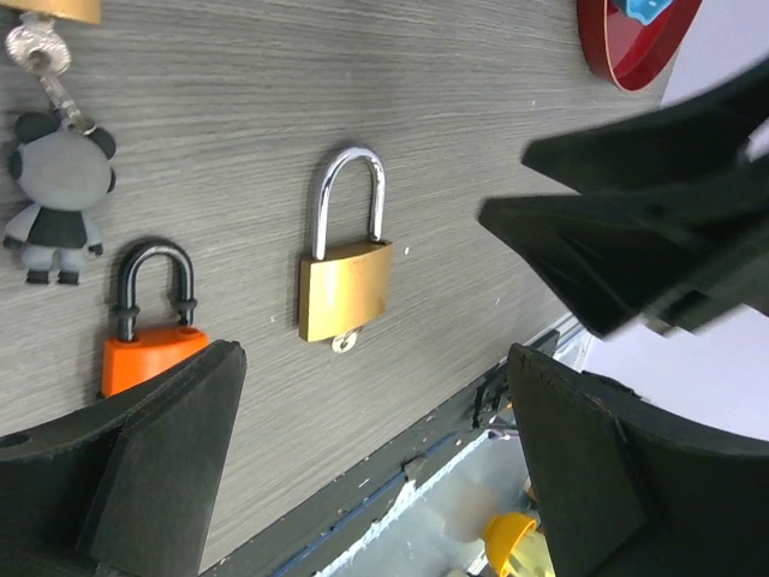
Mirror the photo across its vertical centre line. From the orange padlock at (150, 354), which way is the brass padlock at (345, 287) now, left or right? left
To get the key at (345, 343) sharp after focusing on the orange padlock at (150, 354), would the focus have to move closer in? no
Which horizontal direction in the image must a gripper holding the brass padlock at (345, 287) go to deliver it to the orange padlock at (150, 354), right or left? left
